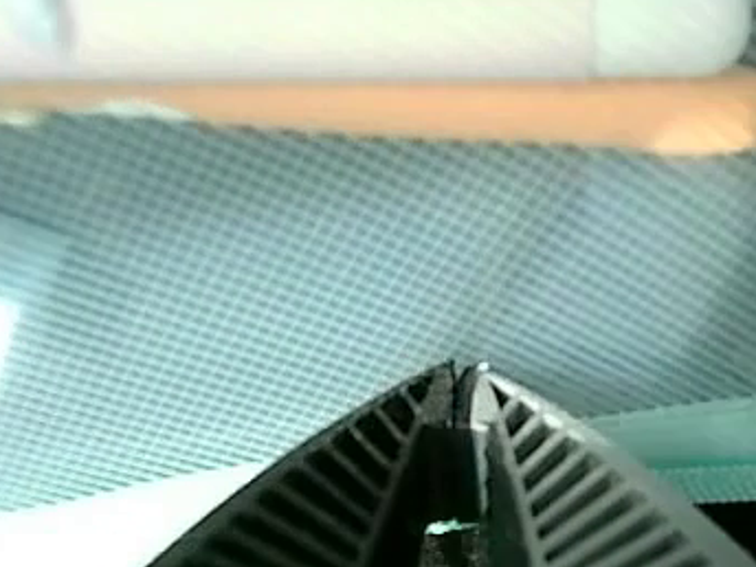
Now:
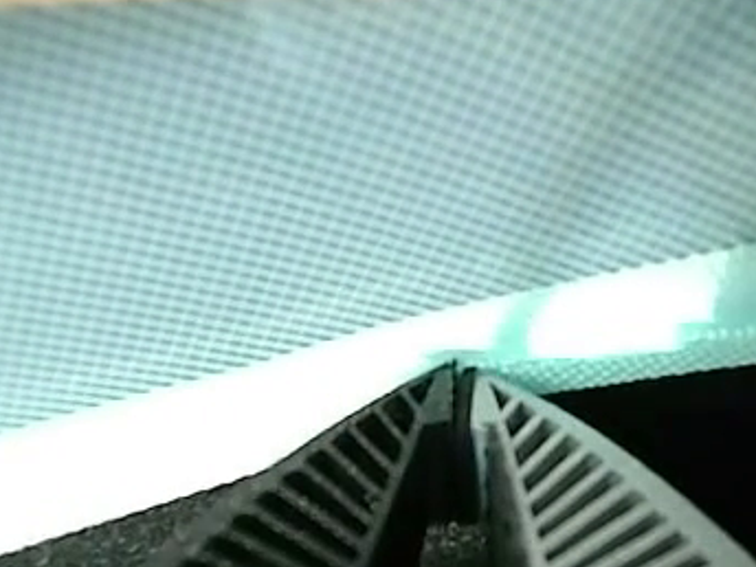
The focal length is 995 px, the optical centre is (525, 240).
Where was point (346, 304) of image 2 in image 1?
hidden
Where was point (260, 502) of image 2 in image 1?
on the gripper
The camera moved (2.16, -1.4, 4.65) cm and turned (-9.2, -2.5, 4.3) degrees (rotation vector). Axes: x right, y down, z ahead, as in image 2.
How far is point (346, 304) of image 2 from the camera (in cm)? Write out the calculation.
In image 1: hidden, so can't triangulate
Estimated depth ≈ 16.2 cm
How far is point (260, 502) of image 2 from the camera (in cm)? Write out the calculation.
In image 1: it moves with the camera, so can't triangulate
Estimated depth ≈ 11.7 cm
